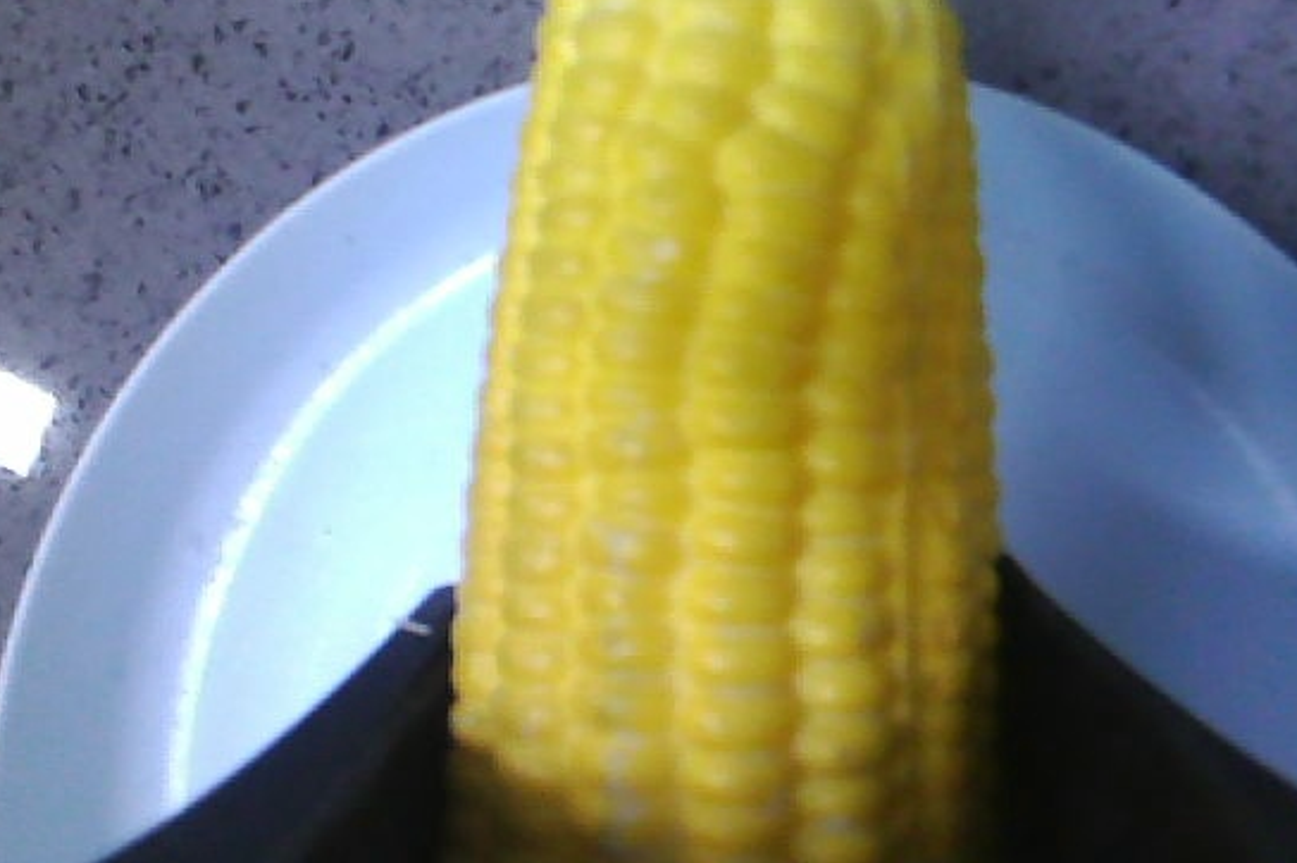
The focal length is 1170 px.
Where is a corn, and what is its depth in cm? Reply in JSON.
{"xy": [725, 625], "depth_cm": 8.5}
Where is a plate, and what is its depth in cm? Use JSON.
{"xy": [1240, 499], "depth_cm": 14.1}
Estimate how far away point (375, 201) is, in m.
0.165
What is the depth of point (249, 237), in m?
0.187
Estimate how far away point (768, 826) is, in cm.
8.4
